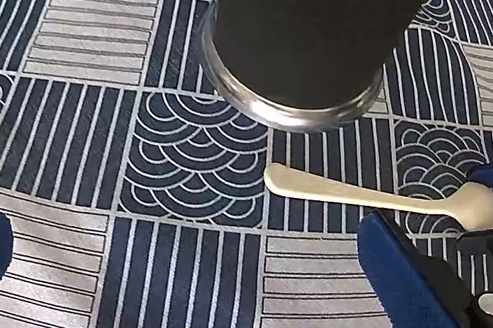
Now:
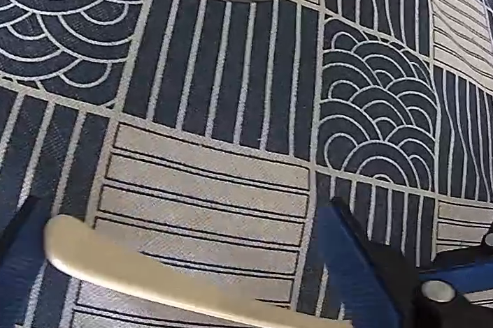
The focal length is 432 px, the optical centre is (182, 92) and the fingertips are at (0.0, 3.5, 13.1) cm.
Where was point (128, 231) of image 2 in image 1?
[283, 303]
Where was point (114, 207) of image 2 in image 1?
[273, 289]
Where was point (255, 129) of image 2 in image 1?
[355, 220]
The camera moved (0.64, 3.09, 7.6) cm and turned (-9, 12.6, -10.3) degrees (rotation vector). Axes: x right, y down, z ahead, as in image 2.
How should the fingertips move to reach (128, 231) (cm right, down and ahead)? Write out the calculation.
Match in image 1: (283, 303)
Lens distortion: too large to triangulate
Depth by eye ~ 12.7 cm
Right of the camera ~ -1.7 cm
Down from the camera ~ 4.3 cm
From the fingertips = (right, down, depth) - fingertips = (-1.7, 4.3, 12.7) - (0.0, 3.5, 13.1) = (-1.7, 0.8, -0.4) cm
Between the fingers? yes
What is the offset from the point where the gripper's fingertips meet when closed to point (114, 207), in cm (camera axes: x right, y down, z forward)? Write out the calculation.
Match in image 1: (273, 289)
Lens distortion: too large to triangulate
Depth by eye ~ 12.9 cm
Right of the camera ~ -2.1 cm
Down from the camera ~ 3.6 cm
From the fingertips = (right, down, depth) - fingertips = (-2.1, 3.6, 12.9) - (0.0, 3.5, 13.1) = (-2.1, 0.1, -0.2) cm
Between the fingers? maybe
